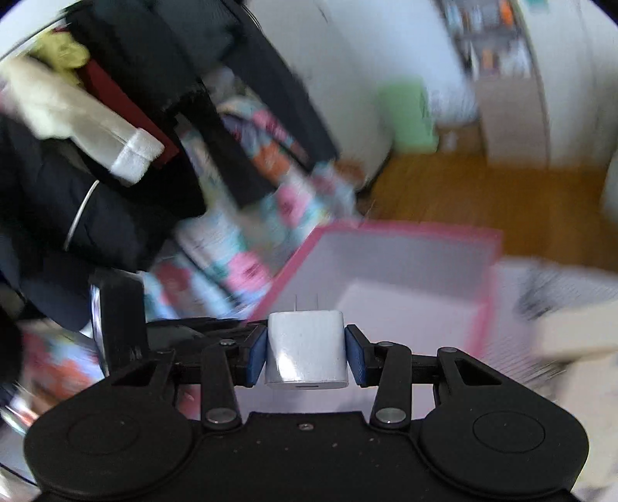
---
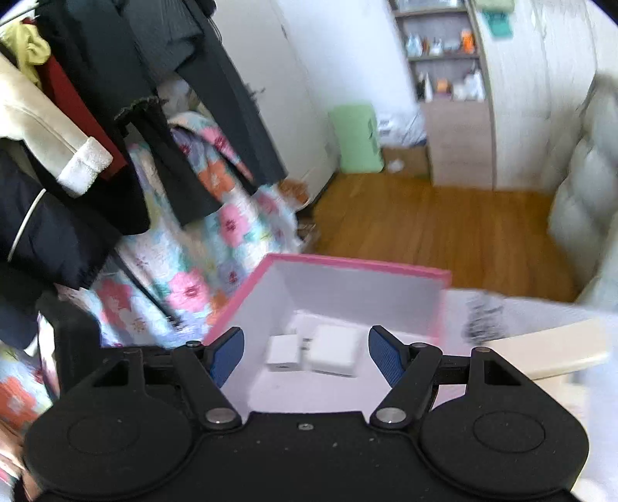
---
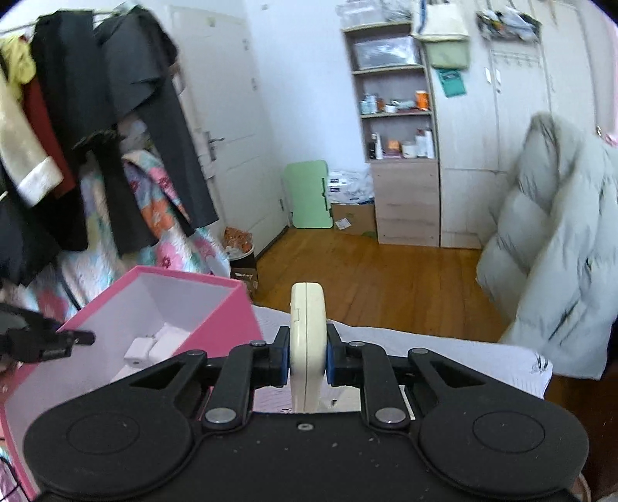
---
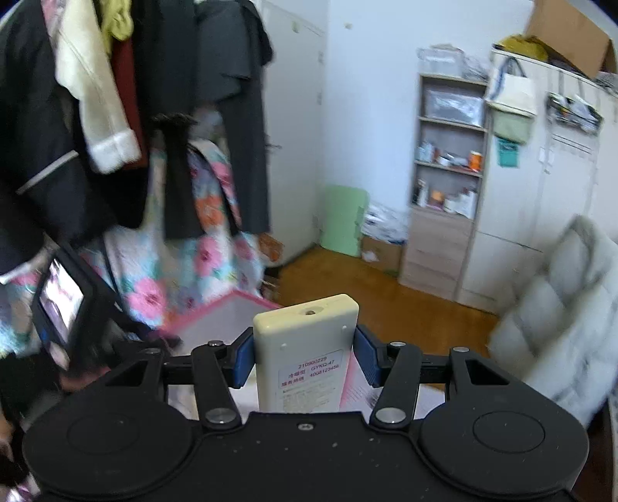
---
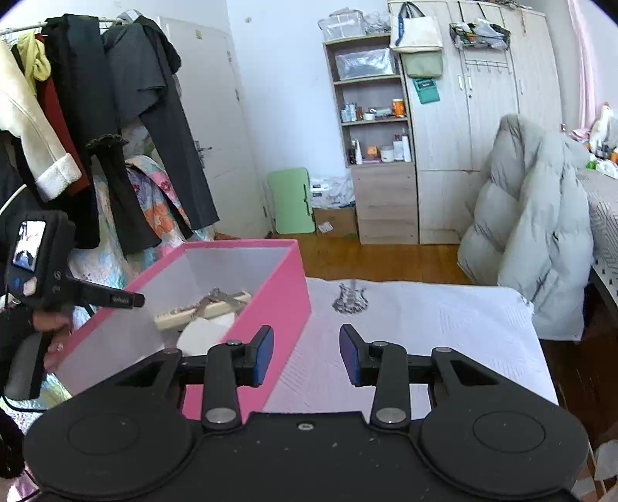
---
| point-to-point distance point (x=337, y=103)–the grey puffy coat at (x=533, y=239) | 164.1 cm |
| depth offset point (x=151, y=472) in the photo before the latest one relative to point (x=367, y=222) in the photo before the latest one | -213.7 cm |
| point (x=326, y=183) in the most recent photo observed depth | 218.0 cm |
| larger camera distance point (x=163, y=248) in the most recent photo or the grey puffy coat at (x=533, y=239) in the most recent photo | point (x=163, y=248) in the most recent photo |
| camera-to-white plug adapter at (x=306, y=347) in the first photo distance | 12.0 cm |
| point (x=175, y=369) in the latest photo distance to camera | 8.0 cm |
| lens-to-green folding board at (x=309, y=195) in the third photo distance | 239.7 cm |
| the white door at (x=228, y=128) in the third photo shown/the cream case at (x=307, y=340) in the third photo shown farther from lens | the white door |
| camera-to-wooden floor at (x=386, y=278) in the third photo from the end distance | 167.5 cm |
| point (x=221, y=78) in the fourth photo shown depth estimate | 78.3 cm |
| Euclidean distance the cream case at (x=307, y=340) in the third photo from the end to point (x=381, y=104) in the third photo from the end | 192.1 cm |
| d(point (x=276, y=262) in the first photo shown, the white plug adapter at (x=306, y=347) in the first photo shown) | 96.7 cm |
